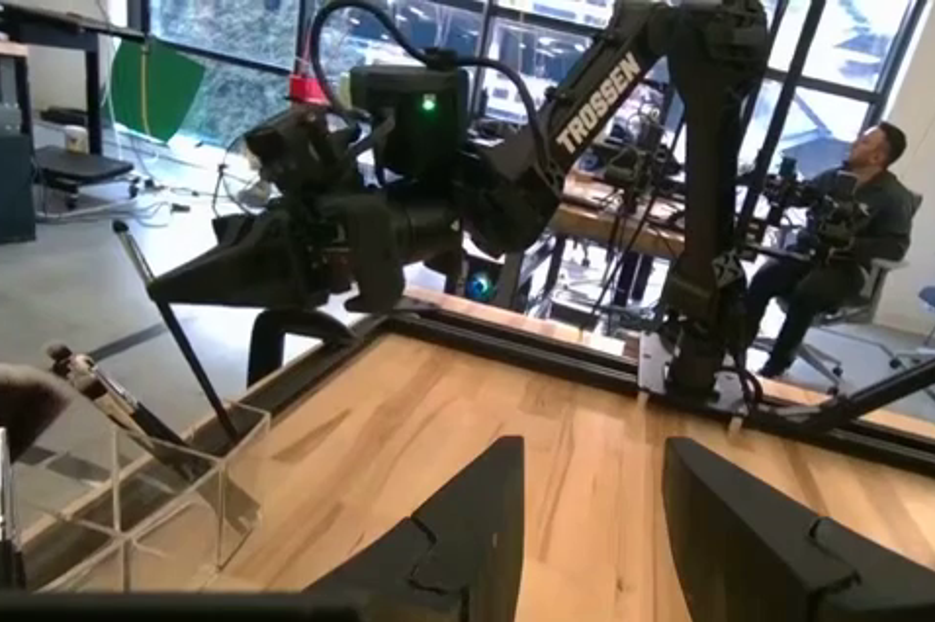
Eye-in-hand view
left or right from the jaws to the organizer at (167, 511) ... Left
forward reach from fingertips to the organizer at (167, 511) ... 23.5 centimeters
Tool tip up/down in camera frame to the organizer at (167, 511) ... Down
